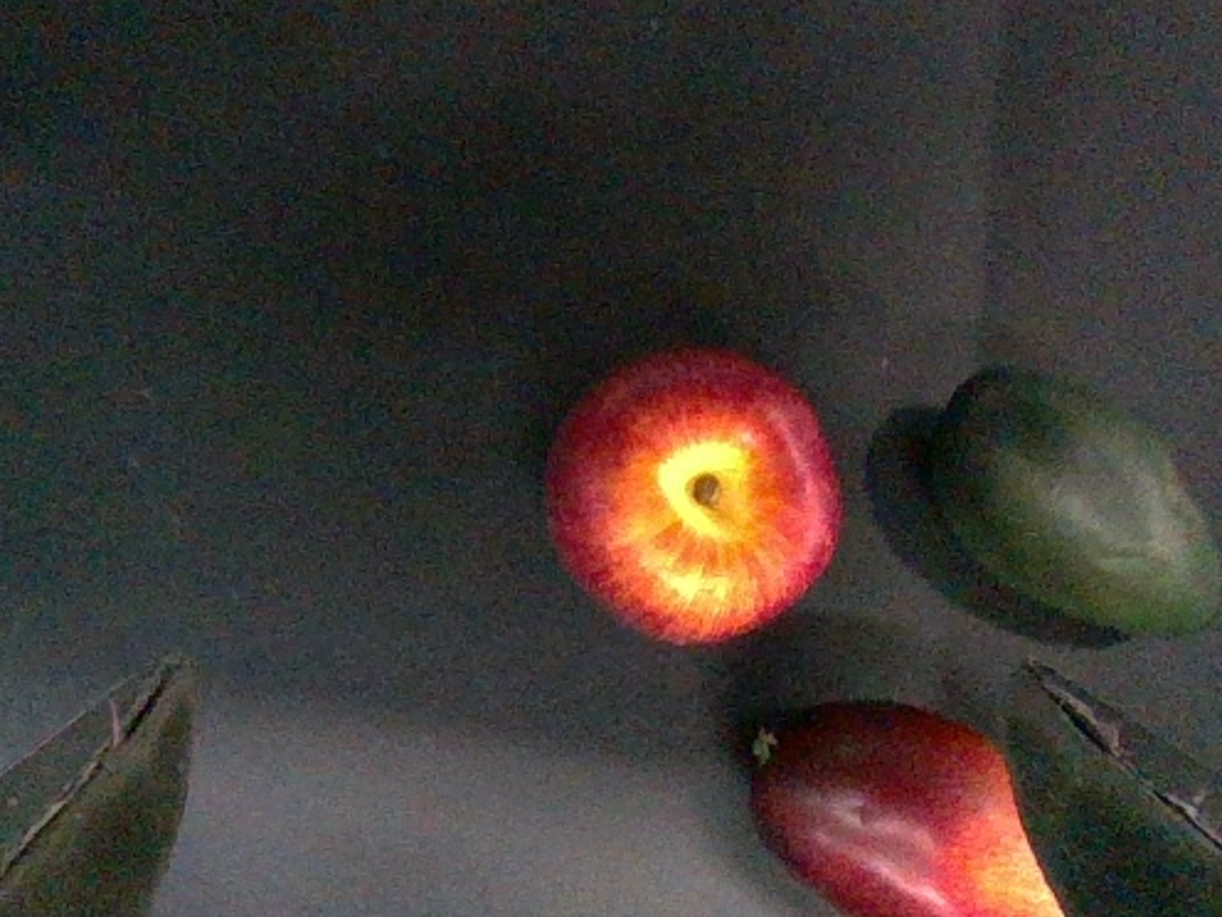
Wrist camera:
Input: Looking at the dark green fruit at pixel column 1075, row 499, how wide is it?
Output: The dark green fruit at pixel column 1075, row 499: about 61 millimeters.
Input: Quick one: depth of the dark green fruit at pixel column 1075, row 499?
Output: 277 millimeters from the camera.
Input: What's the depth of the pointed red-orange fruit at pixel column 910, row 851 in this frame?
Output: About 247 millimeters from the camera.
